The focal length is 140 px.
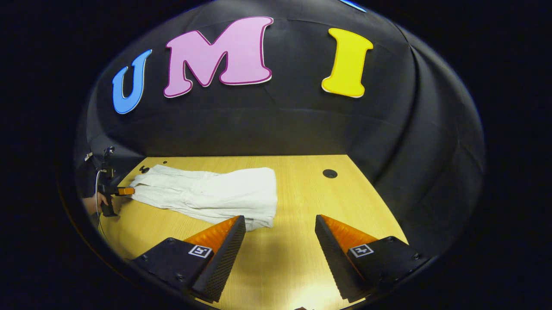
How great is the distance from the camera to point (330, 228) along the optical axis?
108 mm

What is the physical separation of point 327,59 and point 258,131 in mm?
369

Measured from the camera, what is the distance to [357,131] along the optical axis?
486mm

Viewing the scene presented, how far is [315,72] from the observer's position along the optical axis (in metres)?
0.33

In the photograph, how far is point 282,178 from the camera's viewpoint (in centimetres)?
46.6

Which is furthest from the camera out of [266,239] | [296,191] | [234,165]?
[234,165]

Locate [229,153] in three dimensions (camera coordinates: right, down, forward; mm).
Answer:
(-200, -21, 554)

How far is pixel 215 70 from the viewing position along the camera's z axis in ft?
0.99

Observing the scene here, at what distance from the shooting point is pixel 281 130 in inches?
19.00

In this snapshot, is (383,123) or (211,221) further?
(383,123)

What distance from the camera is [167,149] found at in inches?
20.18

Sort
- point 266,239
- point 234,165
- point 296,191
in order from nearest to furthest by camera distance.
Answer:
point 266,239 < point 296,191 < point 234,165

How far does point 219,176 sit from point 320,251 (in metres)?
0.37

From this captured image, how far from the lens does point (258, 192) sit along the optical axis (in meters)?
0.36

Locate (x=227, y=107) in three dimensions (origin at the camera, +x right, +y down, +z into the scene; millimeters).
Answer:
(-163, -188, 403)

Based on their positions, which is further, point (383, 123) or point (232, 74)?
point (383, 123)

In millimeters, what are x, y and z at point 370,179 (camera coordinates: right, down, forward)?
(503, 130, 608)

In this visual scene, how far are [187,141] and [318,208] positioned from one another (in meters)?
0.56

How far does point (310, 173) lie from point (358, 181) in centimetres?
18.5

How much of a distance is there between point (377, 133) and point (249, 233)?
628 millimetres

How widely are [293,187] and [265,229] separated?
0.18 m

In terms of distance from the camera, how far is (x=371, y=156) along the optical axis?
1.774 ft

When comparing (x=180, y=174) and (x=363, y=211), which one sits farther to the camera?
(x=180, y=174)
